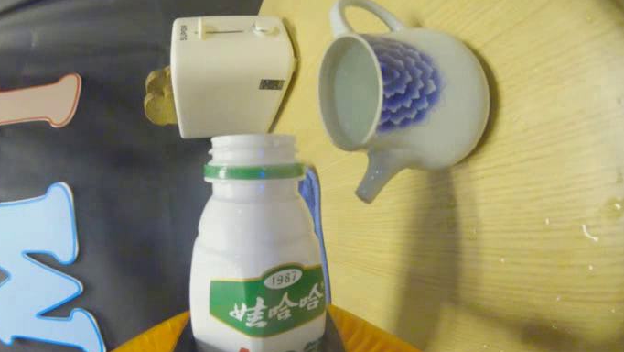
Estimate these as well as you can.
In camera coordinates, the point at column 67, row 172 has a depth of 42.2 centimetres.
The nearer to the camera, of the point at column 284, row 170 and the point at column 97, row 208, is the point at column 284, row 170.
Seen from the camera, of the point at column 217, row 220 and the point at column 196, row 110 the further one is the point at column 196, row 110.
